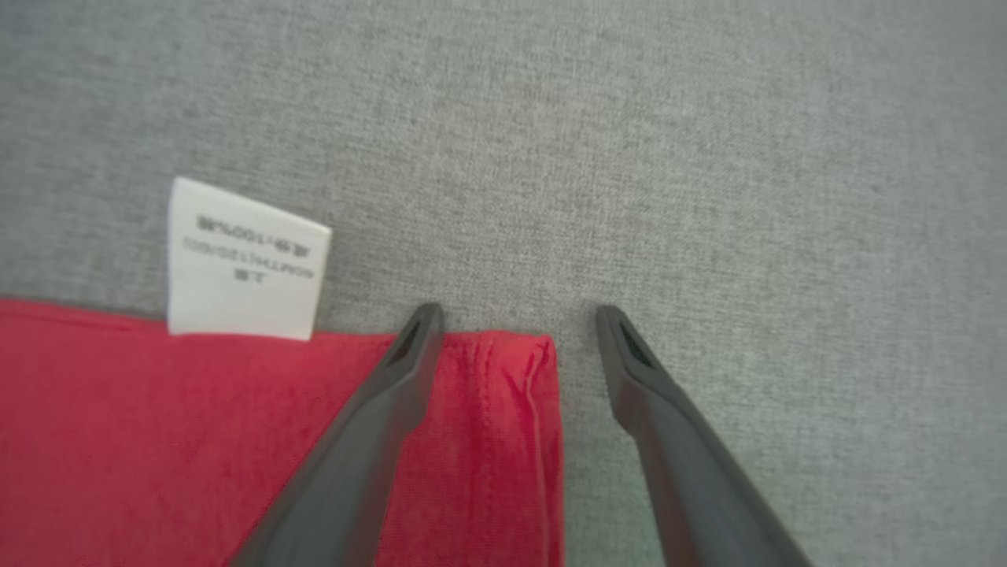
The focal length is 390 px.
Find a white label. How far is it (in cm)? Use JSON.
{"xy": [240, 260], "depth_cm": 7.2}
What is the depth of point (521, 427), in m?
0.087
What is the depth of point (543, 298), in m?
0.096
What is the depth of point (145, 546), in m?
0.073
